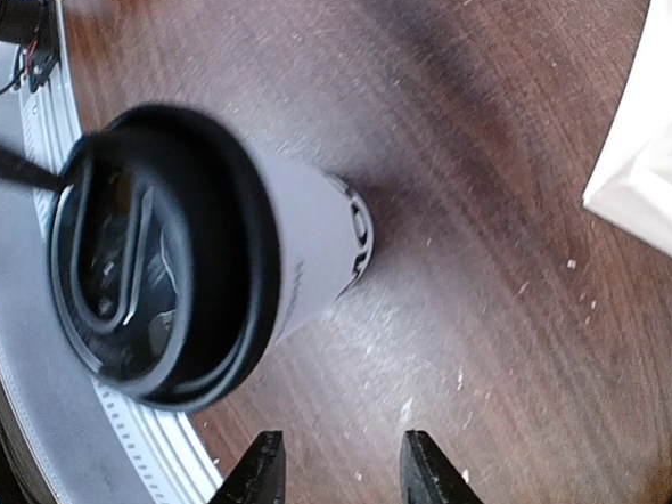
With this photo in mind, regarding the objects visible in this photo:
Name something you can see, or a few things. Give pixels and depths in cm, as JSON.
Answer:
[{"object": "cup", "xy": [194, 258], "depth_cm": 7.5}]

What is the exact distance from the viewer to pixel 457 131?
6.49 inches

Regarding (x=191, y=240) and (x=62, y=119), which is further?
(x=62, y=119)

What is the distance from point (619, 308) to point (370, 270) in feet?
0.399

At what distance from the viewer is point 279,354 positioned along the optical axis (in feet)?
0.717

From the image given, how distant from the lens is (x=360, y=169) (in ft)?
0.612

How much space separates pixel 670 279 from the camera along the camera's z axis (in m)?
0.129

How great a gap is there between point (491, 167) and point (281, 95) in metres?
0.118

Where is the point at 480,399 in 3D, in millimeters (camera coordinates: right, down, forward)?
(71, 73, 172)

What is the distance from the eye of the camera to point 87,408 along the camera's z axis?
13.28 inches

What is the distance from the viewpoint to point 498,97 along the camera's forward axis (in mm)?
155

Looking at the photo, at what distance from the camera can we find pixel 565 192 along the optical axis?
0.147 meters

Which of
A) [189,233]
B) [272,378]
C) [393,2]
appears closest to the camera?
[189,233]

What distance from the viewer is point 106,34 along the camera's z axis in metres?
0.270

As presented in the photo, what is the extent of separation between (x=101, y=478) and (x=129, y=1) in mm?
513

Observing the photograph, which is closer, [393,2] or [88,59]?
[393,2]

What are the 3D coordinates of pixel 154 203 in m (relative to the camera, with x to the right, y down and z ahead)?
(-0.040, -0.010, 0.077)

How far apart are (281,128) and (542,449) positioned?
0.219m
